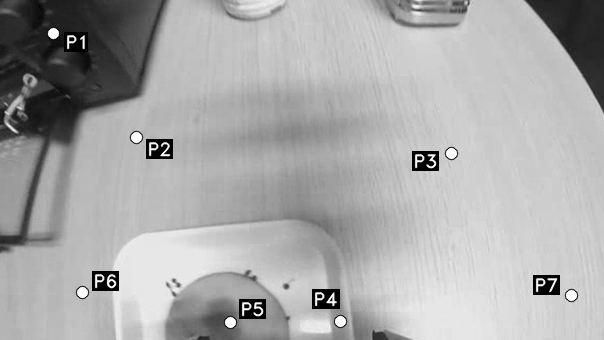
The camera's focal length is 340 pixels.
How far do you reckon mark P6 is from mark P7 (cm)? 38.8
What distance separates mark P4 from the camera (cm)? 19.1
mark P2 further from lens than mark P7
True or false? True
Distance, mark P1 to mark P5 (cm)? 25.7
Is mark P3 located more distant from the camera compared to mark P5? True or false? True
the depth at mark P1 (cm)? 17.5
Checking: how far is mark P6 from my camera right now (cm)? 22.0
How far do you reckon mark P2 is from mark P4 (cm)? 22.5
